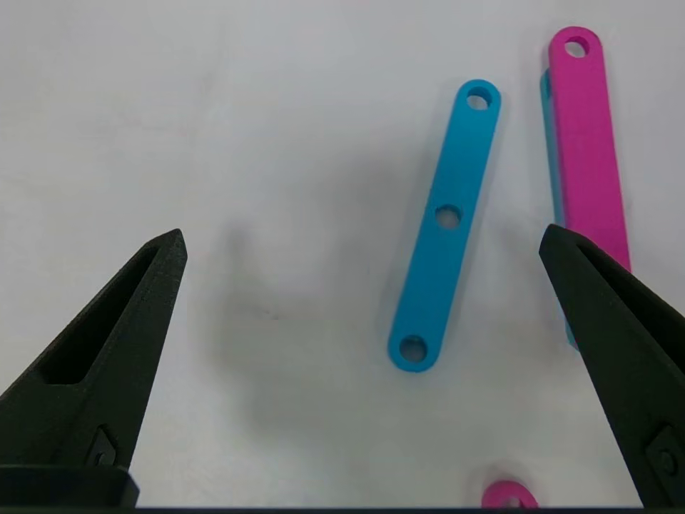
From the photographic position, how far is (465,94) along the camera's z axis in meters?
0.184

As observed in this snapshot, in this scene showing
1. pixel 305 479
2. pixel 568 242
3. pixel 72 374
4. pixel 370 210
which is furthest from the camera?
pixel 370 210

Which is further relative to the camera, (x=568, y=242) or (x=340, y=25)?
(x=340, y=25)

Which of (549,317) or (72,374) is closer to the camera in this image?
(72,374)

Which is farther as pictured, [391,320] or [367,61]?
[367,61]

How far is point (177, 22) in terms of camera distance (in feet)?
0.659

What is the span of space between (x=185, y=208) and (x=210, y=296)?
37 mm

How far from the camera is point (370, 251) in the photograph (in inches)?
7.01

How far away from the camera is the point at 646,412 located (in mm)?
85

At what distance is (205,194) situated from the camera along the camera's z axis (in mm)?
183

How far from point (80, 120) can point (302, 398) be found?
14.6 cm

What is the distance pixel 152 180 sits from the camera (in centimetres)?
18.4

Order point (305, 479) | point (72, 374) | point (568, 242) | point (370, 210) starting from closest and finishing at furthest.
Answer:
point (72, 374) → point (568, 242) → point (305, 479) → point (370, 210)

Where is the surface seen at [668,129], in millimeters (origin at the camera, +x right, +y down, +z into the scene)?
(131, -51, 191)

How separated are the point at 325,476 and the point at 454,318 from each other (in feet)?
0.238

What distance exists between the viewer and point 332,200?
18.3cm

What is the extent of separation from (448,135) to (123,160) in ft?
0.427

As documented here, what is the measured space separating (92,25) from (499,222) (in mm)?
193

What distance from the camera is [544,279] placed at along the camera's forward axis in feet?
0.579

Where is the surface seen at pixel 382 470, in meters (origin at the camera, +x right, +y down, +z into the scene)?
(0.014, 0.074, 0.160)

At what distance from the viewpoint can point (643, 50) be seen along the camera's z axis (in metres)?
0.199

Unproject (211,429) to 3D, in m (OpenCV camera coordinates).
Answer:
(-0.047, 0.061, 0.163)

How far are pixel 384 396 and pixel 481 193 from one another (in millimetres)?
86
